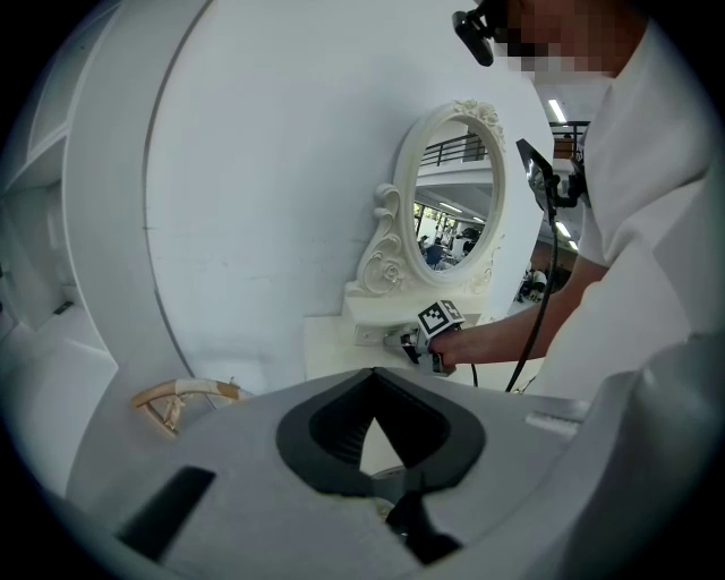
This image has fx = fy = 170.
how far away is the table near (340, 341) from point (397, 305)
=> 209 millimetres.
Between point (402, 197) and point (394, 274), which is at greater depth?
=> Point (394, 274).
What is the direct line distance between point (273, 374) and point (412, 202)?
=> 806 millimetres.
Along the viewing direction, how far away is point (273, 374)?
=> 612 millimetres.
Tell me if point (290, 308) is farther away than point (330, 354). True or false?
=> True.
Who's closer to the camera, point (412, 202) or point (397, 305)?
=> Point (412, 202).
